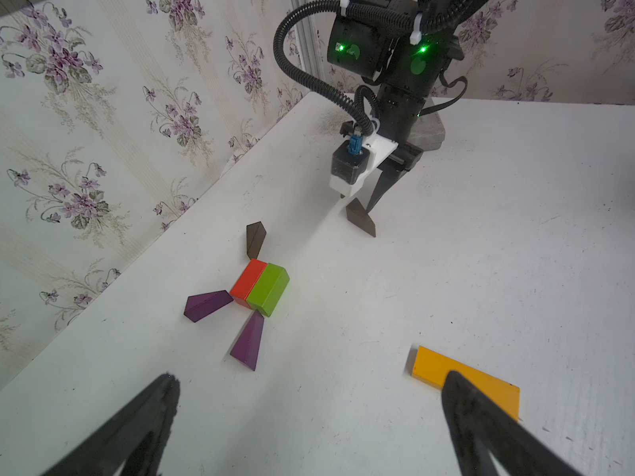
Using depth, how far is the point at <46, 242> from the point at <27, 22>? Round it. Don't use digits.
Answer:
twenty-nine centimetres
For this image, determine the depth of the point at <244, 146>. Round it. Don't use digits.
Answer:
sixty-nine centimetres
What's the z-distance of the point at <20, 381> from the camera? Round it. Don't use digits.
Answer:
thirty-eight centimetres
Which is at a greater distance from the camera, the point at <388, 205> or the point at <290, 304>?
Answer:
the point at <388, 205>
